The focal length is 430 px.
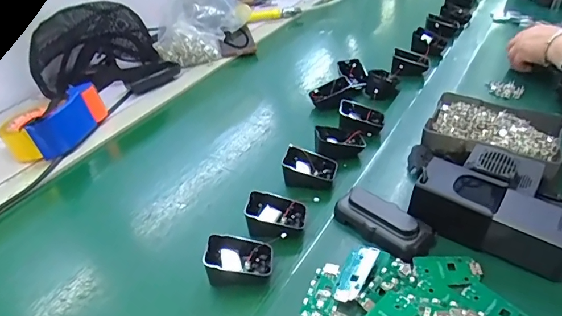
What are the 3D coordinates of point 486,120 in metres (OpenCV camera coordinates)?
(0.282, -0.051, 0.593)

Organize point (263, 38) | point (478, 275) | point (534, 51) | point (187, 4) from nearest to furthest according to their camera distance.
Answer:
point (478, 275) → point (534, 51) → point (187, 4) → point (263, 38)

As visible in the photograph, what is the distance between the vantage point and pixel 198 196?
568mm

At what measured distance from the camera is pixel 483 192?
0.444 m

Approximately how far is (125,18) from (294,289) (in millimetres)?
704

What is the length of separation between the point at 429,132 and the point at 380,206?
0.139 meters

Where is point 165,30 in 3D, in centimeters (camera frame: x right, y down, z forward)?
(-25.2, -27.8, 94.2)

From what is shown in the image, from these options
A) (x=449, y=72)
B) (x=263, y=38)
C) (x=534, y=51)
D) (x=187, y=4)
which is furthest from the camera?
(x=263, y=38)

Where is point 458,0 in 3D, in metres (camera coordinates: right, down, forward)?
(0.452, -0.401, 1.101)

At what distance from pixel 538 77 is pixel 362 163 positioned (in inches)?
14.04

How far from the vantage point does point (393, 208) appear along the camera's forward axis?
481mm

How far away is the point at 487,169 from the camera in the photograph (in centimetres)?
47.4

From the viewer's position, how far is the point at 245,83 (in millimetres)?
950

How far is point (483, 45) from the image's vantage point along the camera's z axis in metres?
0.893

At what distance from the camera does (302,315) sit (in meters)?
0.405

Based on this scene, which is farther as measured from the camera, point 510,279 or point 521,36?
point 521,36

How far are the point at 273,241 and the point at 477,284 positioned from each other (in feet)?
0.692

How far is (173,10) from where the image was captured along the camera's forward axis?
904 millimetres

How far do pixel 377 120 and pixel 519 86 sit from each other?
26.2 centimetres

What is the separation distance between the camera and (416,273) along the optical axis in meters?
0.428

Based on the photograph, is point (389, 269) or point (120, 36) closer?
point (389, 269)

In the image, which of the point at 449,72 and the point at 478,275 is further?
the point at 449,72

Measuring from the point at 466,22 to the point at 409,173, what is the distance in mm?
561
